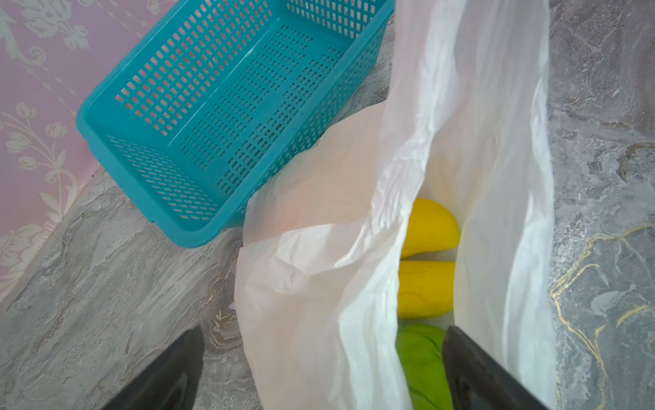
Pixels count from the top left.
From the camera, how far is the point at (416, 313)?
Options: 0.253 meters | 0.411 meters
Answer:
0.253 meters
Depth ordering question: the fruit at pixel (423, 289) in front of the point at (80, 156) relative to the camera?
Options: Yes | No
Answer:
Yes
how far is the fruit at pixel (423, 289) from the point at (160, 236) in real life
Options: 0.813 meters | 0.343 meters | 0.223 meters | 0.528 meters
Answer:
0.343 meters
